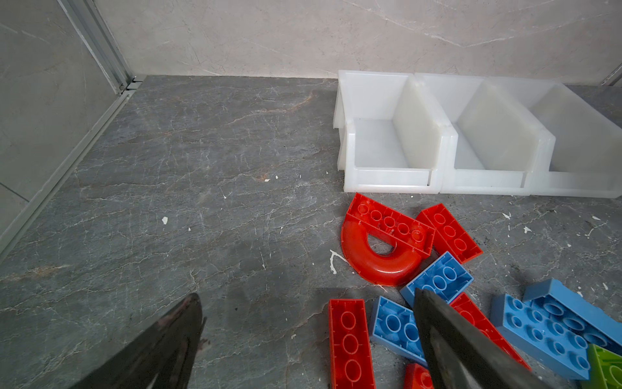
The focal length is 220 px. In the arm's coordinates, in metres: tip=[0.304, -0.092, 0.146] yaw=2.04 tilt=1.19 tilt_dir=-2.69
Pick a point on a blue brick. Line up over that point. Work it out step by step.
Blue brick: at (394, 331)
Where the gripper would land: (303, 352)
Gap right in the picture ~ 0.077 m
Gap up in the picture ~ 0.012 m
Picture right, in the arm's axes = (cos(yaw), sin(yaw)) = (cos(2.04), sin(2.04)) = (-0.452, 0.892)
Picture up, in the arm's axes = (-sin(yaw), cos(yaw)) = (-0.892, -0.452)
Move = gap right * picture right + gap up * picture up = 0.077 * (-0.452, 0.892) + 0.012 * (-0.892, -0.452) = (-0.046, 0.063) m
Goal = tip + move = (0.304, -0.092) + (-0.046, 0.063) = (0.258, -0.029) m
Distance to move = sqrt((-0.046)**2 + 0.063**2) = 0.078 m
Lined up before the move (within 0.02 m)? 0.078 >= 0.02, so no
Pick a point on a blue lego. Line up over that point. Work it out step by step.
Blue lego: at (521, 320)
Where the gripper would land: (303, 352)
Gap right in the picture ~ 0.198 m
Gap up in the picture ~ 0.019 m
Picture right, in the arm's axes = (cos(yaw), sin(yaw)) = (cos(2.04), sin(2.04)) = (-0.452, 0.892)
Picture up, in the arm's axes = (-sin(yaw), cos(yaw)) = (-0.892, -0.452)
Move = gap right * picture right + gap up * picture up = 0.198 * (-0.452, 0.892) + 0.019 * (-0.892, -0.452) = (-0.106, 0.168) m
Goal = tip + move = (0.304, -0.092) + (-0.106, 0.168) = (0.198, 0.076) m
Distance to move = sqrt((-0.106)**2 + 0.168**2) = 0.199 m
Lined up before the move (within 0.02 m)? 0.199 >= 0.02, so no
